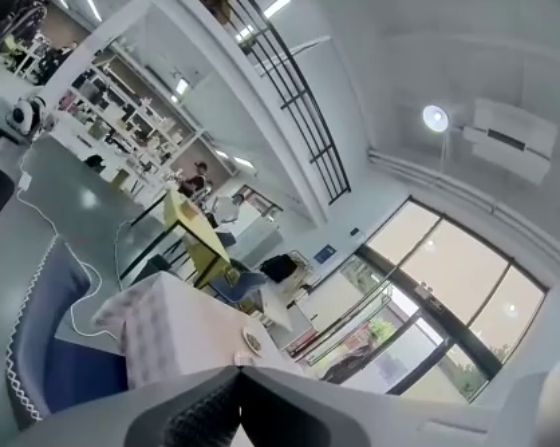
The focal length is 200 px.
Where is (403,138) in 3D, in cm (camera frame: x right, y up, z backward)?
(329.0, 231.8, -514.2)

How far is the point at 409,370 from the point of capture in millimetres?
2635

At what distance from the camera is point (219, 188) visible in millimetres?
6403

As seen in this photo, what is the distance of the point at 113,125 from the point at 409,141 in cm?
651.3

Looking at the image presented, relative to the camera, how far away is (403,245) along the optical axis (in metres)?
4.155

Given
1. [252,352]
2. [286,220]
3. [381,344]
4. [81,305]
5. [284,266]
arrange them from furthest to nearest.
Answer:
[286,220], [284,266], [381,344], [81,305], [252,352]

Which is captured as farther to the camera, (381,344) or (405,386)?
(381,344)

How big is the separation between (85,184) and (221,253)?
213.6 centimetres

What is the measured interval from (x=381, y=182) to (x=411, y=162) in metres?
0.927

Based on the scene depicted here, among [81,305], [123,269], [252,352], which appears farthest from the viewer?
[123,269]

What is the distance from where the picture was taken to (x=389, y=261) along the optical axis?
403.9cm

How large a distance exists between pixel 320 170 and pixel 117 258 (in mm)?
4322

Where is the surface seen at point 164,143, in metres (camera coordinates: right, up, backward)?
(-1.908, 1.461, -3.119)

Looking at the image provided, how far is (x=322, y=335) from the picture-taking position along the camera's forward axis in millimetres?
3594

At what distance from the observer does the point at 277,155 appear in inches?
149.75

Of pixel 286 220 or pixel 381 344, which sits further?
pixel 286 220

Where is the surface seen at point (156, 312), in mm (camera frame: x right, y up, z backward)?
(-357, -252, -476)

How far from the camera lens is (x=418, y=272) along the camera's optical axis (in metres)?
3.626

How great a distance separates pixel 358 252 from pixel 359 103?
3330mm

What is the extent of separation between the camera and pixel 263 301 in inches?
117.21

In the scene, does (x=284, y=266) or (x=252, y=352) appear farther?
(x=284, y=266)

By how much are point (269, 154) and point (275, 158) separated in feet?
0.853

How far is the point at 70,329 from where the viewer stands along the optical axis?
0.618 metres
